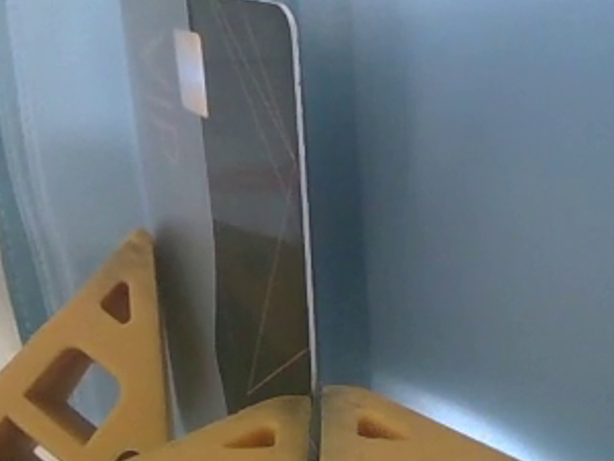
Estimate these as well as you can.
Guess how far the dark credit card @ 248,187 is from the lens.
That's 9.8cm.
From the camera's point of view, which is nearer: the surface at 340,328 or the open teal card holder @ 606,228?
The open teal card holder @ 606,228, by the look of it.
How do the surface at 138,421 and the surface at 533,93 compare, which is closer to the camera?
Pretty sure it's the surface at 533,93.
